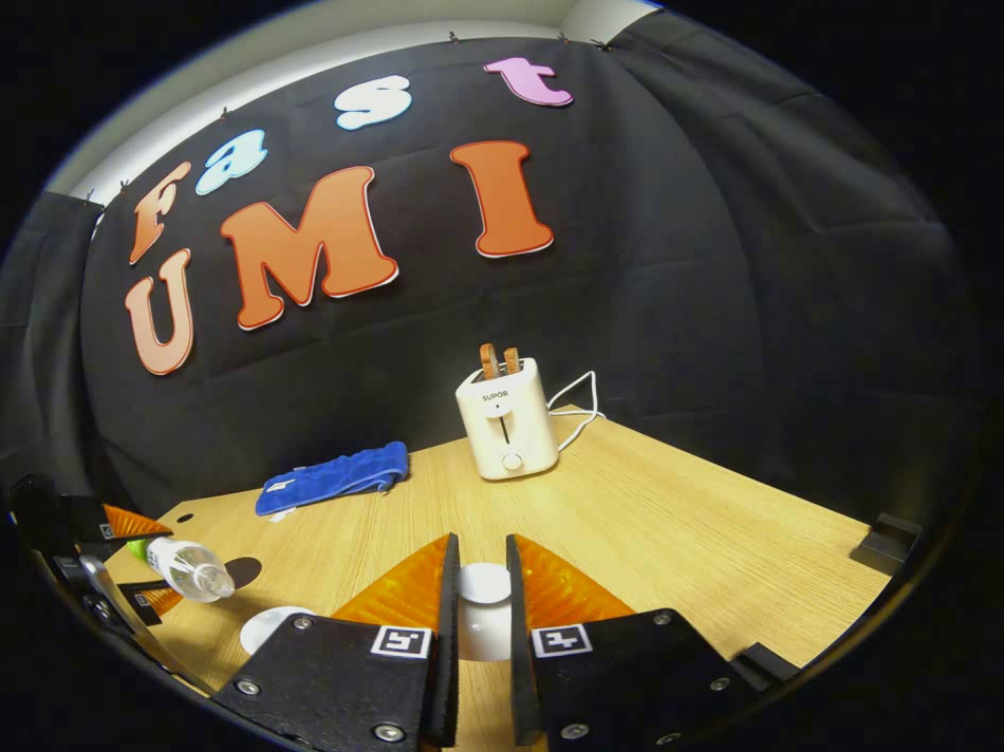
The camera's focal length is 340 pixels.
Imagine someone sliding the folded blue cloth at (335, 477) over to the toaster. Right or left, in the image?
Right.

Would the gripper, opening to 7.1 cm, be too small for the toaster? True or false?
True.

